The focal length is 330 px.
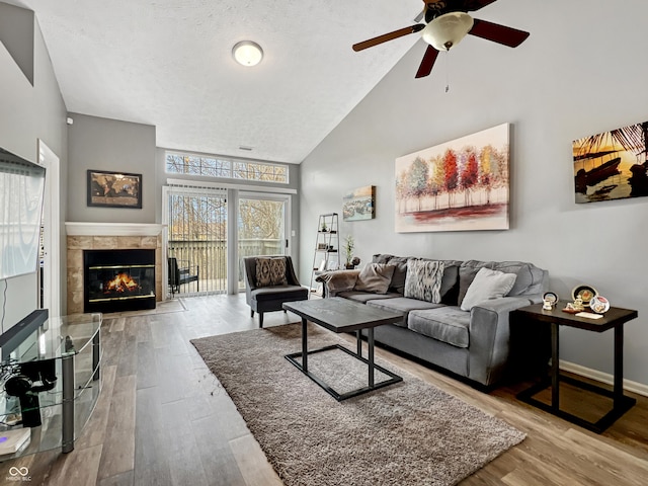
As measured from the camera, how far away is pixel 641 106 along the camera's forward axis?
7.82 feet

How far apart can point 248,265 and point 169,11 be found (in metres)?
2.87

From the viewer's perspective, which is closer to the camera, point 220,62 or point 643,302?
point 643,302

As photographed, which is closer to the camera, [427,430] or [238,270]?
[427,430]

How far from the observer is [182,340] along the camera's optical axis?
11.9ft

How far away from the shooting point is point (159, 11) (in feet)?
10.8

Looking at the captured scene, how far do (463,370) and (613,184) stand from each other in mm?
1777

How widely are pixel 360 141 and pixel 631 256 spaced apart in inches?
145

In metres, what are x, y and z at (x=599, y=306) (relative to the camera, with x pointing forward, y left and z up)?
(2.16, -1.78, -0.41)

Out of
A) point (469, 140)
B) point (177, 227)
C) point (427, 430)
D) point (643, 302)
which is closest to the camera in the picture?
point (427, 430)

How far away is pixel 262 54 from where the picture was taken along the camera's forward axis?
4000 mm

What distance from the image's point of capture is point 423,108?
4.12m

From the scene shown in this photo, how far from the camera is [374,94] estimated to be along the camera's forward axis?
493 cm

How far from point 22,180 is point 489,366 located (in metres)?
3.36

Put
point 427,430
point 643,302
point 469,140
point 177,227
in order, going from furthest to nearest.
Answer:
point 177,227 → point 469,140 → point 643,302 → point 427,430

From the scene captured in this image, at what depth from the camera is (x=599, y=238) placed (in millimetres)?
2602

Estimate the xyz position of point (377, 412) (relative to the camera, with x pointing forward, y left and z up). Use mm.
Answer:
(2141, -340, -1085)

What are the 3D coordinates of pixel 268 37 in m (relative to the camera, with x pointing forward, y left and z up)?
(3.78, 0.62, 2.32)

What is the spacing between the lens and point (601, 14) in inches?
100

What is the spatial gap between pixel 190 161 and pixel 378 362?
5111 millimetres

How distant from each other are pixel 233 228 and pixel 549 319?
553 centimetres

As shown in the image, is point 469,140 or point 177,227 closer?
point 469,140

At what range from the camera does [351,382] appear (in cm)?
258
